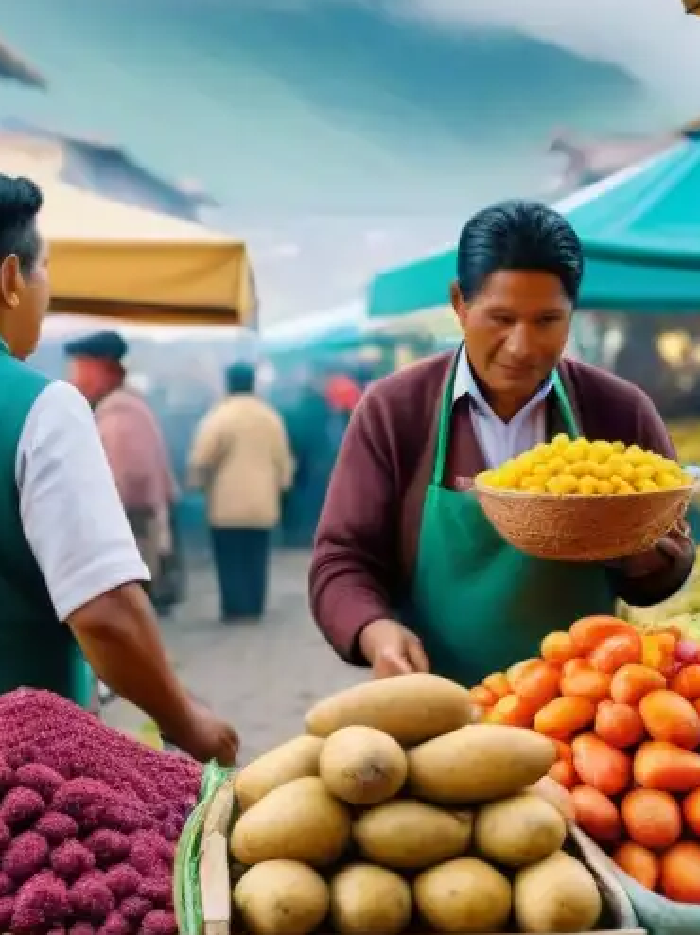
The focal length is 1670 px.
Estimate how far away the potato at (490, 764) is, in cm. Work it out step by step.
Edge pixels: (407, 781), (554, 747)
True size ≈ 20.9 cm
Apparent size = √((554 − 407)² + (781 − 747)²) = 151 px
Depth = focal length × true size ÷ apparent size = 1670 × 20.9 ÷ 151 = 231.1 cm
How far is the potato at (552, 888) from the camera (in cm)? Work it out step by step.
Edge pixels: (512, 892), (601, 892)
True size ≈ 11.8 cm
Apparent size = 601 − 512 = 89 px
Depth = focal length × true size ÷ apparent size = 1670 × 11.8 ÷ 89 = 221.4 cm
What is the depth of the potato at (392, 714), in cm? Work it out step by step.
Edge pixels: (305, 726), (472, 701)
True size ≈ 24.3 cm
Apparent size = √((472 − 305)² + (726 − 701)²) = 169 px
Depth = focal length × true size ÷ apparent size = 1670 × 24.3 ÷ 169 = 240.1 cm
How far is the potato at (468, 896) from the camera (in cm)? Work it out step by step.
Edge pixels: (412, 893), (512, 893)
True size ≈ 13.2 cm
Apparent size = 512 − 412 = 100 px
Depth = focal length × true size ÷ apparent size = 1670 × 13.2 ÷ 100 = 220.4 cm
